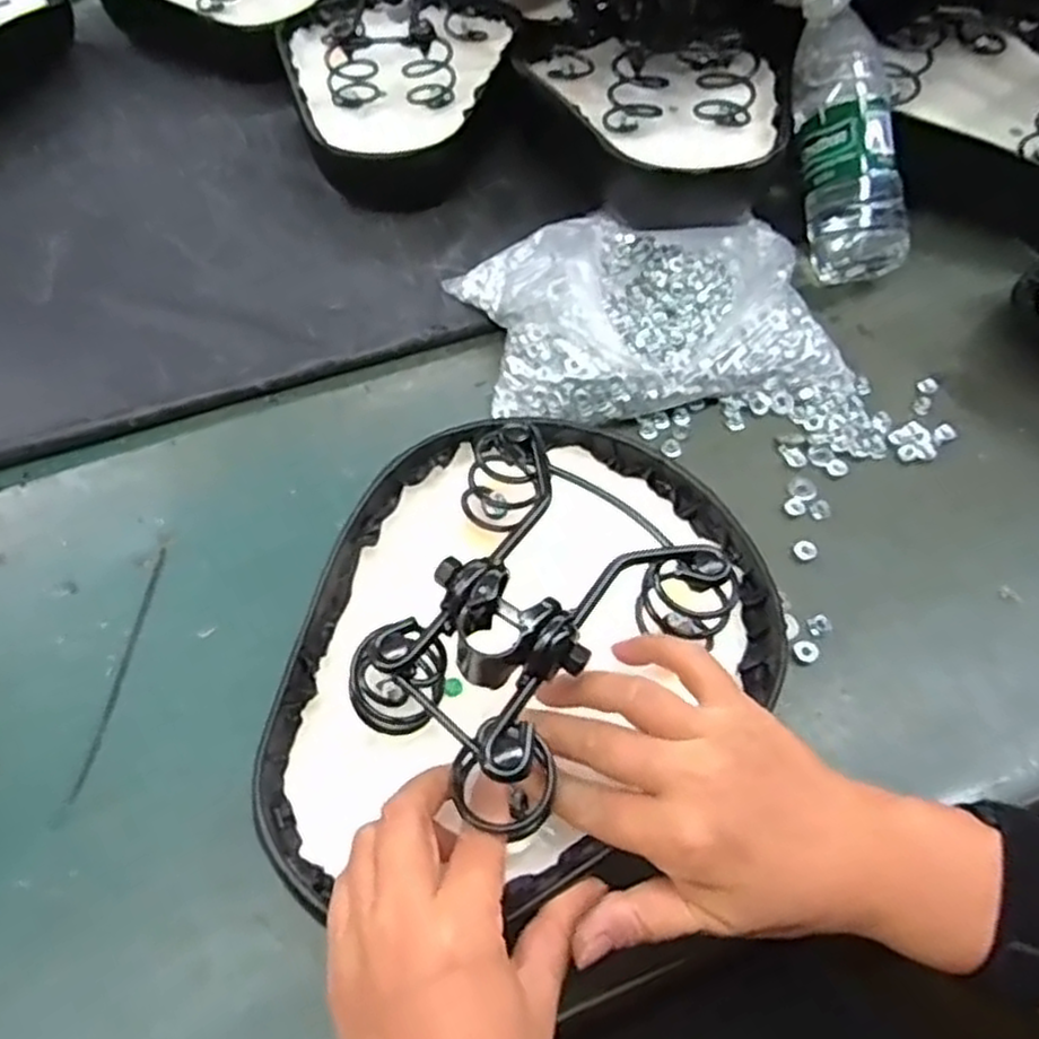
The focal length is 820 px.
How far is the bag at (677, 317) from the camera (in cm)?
58.1
